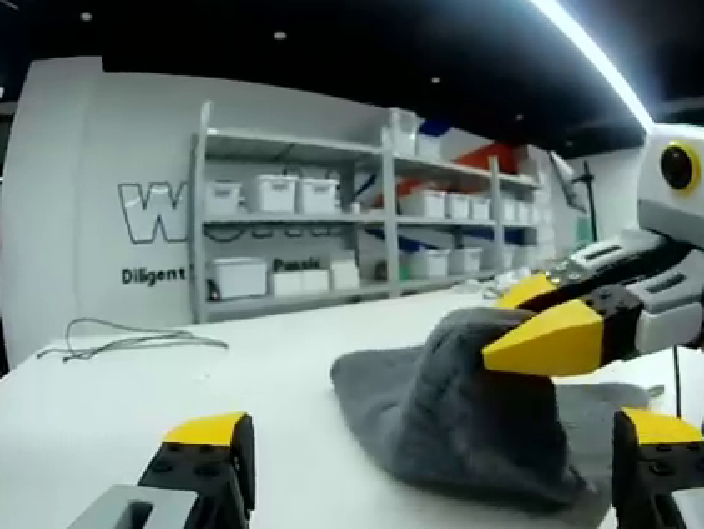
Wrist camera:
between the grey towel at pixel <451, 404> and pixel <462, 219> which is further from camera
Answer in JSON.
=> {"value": "pixel <462, 219>"}
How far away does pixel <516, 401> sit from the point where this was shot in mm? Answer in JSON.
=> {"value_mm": 145}
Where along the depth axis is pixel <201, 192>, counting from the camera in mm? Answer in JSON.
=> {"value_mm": 2177}
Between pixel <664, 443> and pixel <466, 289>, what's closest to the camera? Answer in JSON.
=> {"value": "pixel <664, 443>"}
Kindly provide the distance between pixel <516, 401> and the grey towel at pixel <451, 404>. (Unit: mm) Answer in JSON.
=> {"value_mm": 32}
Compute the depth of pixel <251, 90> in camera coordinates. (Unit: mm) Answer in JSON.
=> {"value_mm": 3062}
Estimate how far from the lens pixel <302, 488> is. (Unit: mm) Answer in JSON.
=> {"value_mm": 239}
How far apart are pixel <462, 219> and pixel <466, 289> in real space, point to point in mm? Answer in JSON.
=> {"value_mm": 2289}
